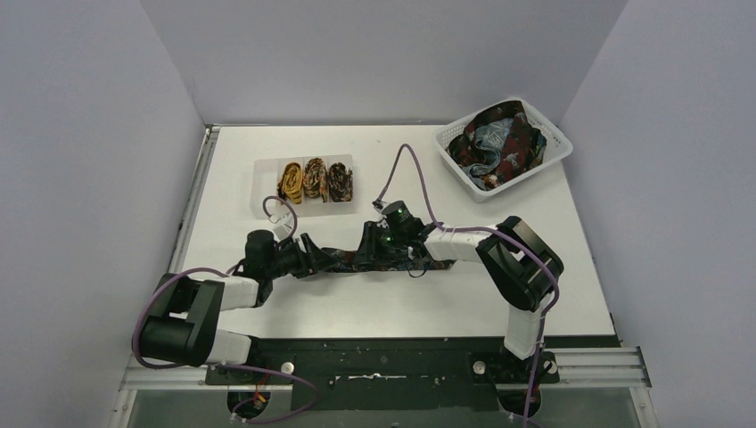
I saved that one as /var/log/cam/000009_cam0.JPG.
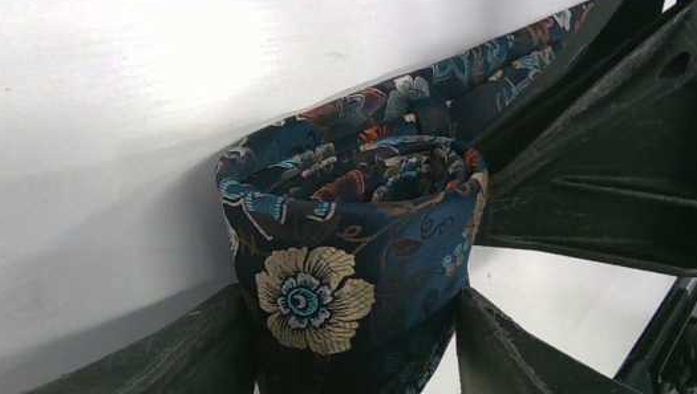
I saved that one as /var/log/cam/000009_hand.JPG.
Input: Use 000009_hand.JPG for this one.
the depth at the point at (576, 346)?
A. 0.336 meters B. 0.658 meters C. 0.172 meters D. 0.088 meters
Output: A. 0.336 meters
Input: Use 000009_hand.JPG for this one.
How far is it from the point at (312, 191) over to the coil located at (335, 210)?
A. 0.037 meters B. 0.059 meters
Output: A. 0.037 meters
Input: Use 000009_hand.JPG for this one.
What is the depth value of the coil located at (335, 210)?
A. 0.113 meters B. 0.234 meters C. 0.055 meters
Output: A. 0.113 meters
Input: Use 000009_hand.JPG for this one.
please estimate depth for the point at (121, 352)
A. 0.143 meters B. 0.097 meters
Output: B. 0.097 meters
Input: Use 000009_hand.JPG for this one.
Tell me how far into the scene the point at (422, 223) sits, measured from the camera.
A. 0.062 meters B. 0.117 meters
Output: B. 0.117 meters
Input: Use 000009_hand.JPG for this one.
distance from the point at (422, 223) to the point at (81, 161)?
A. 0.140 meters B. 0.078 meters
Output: B. 0.078 meters
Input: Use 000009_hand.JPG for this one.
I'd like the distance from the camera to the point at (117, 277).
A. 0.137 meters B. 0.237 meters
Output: A. 0.137 meters
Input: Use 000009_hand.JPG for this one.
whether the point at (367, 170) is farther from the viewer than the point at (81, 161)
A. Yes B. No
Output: A. Yes
